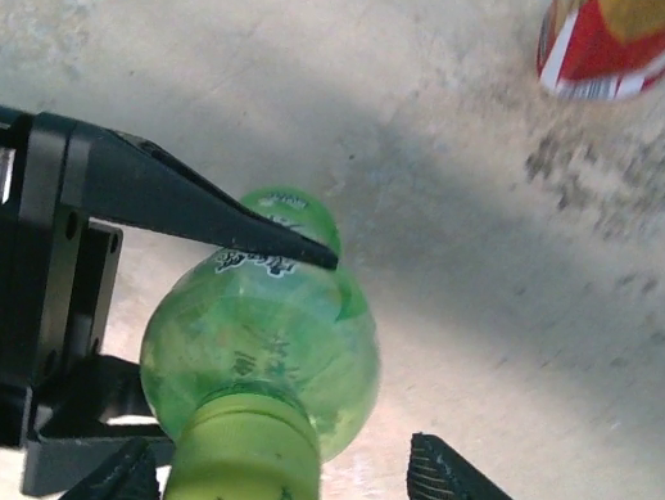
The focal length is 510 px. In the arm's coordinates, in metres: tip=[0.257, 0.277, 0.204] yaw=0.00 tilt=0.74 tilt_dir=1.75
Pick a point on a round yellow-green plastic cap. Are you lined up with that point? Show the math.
Round yellow-green plastic cap: pixel (241, 499)
Going straight down, the gripper lands at: (282, 463)
Error right in the picture ≈ -0.006 m
Error up in the picture ≈ -0.005 m
Picture right, in the arm's axes = (cos(yaw), sin(yaw)) = (cos(0.00), sin(0.00)) = (1.000, 0.000)
Picture up, in the arm's axes = (-sin(yaw), cos(yaw)) = (0.000, 1.000)
Move = error right × picture right + error up × picture up = -0.006 × (1.000, 0.000) + (-0.005) × (0.000, 1.000) = (-0.006, -0.005) m
Target = tip + move = (0.257, 0.277) + (-0.006, -0.005) = (0.251, 0.272) m
Length of the move = √((-0.006)² + (-0.005)²) = 0.008 m
Lined up (within 0.02 m)? 0.008 < 0.02, so yes
